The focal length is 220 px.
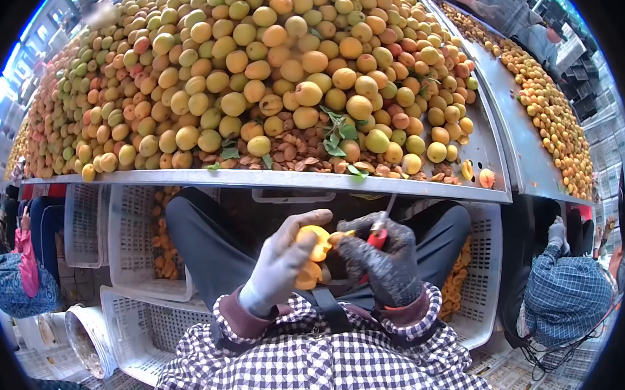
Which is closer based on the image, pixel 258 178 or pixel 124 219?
pixel 258 178

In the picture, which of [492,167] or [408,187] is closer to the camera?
[408,187]

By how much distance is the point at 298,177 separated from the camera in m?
0.348

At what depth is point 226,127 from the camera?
0.362 m

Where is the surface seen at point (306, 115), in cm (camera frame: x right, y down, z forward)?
(-0.9, -14.0, 36.3)

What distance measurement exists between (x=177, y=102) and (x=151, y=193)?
0.650 metres

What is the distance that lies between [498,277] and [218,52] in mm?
1018

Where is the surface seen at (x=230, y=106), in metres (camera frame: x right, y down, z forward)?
(-0.143, -0.158, 0.339)

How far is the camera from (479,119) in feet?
1.516

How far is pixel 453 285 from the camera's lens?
0.652m

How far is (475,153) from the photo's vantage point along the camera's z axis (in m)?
0.446

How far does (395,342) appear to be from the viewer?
0.254 metres

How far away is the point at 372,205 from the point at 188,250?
65.3 centimetres

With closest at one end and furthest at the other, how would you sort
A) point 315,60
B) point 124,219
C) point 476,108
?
1. point 315,60
2. point 476,108
3. point 124,219

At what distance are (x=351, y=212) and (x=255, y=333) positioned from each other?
2.243 ft

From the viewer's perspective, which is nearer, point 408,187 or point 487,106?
point 408,187

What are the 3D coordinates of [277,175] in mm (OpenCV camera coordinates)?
(-56, -31, 344)

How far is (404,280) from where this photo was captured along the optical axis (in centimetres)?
20.2

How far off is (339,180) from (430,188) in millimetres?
175

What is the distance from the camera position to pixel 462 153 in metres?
0.445

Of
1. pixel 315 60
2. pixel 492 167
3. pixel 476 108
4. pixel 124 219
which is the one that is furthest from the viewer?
pixel 124 219

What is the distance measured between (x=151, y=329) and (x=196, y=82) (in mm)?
1022

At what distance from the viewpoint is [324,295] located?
35.8 centimetres
